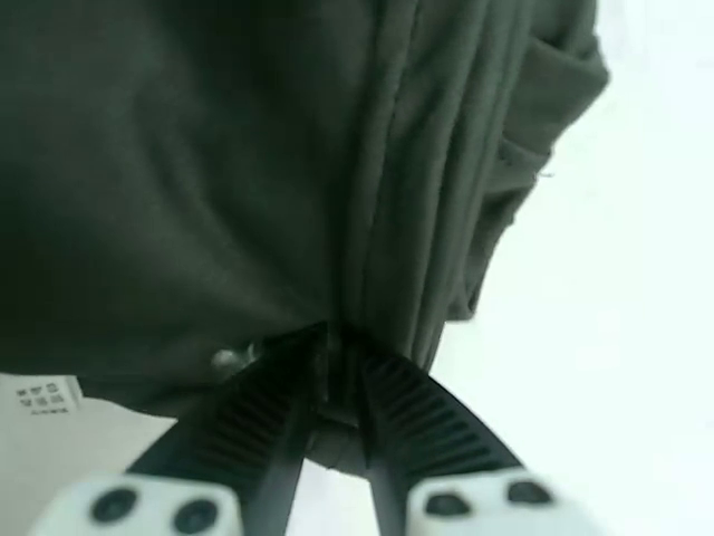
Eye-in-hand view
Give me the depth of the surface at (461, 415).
Depth: 9.6 centimeters.

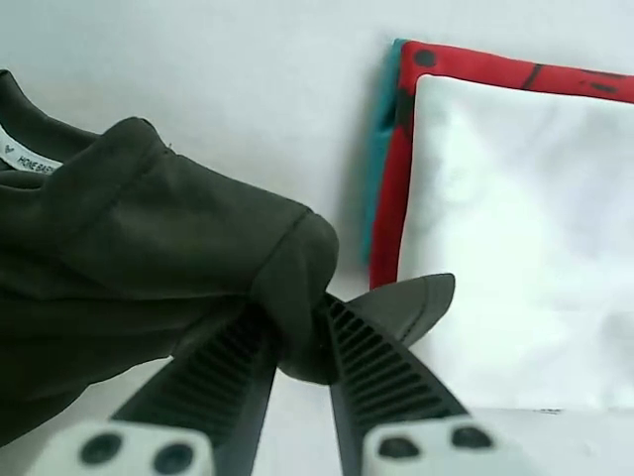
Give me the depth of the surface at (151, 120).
Depth: 22.9 centimeters.

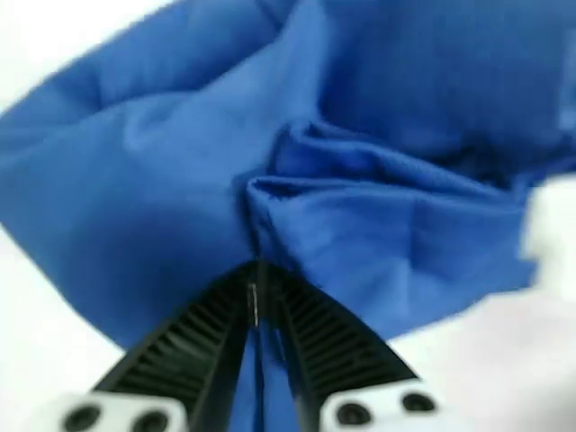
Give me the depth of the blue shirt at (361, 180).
Depth: 12.3 centimeters.

